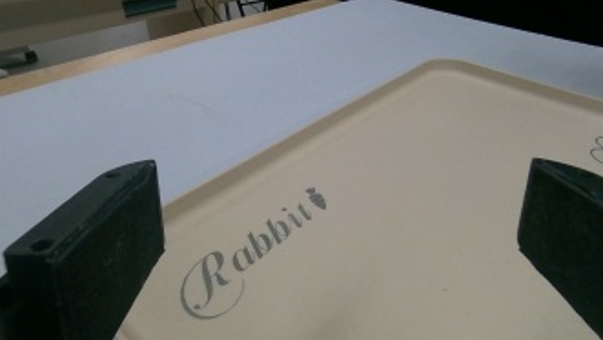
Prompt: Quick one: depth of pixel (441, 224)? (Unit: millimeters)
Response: I'd say 224 millimeters.

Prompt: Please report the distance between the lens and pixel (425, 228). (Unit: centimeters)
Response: That's 22.0 centimeters.

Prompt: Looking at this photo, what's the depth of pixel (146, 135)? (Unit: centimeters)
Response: Estimated at 28.8 centimeters.

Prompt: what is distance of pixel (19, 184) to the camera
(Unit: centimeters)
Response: Close to 23.9 centimeters.

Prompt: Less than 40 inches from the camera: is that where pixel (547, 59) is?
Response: yes

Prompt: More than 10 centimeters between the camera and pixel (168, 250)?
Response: yes

